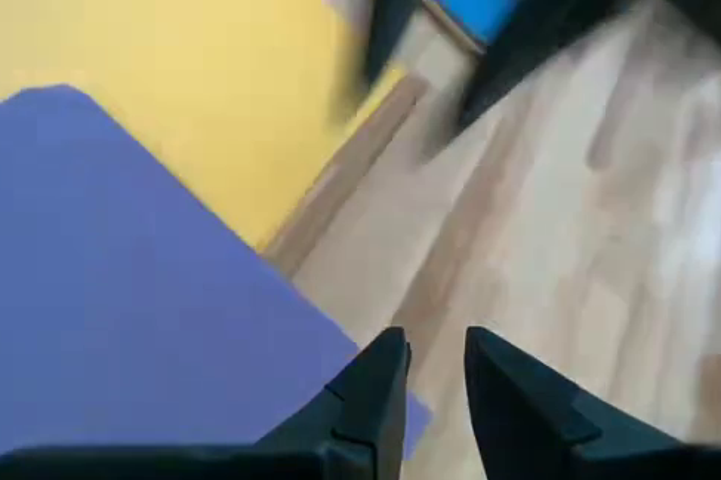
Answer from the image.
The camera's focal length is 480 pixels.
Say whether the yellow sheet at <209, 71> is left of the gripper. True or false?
true
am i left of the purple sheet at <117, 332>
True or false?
false
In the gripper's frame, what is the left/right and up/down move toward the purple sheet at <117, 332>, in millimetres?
160 millimetres left and 63 millimetres down
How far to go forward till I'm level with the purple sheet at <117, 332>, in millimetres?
132 millimetres
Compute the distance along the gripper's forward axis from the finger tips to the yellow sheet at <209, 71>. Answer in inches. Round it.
10 inches
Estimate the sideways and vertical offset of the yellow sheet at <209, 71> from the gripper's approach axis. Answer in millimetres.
137 millimetres left and 72 millimetres up
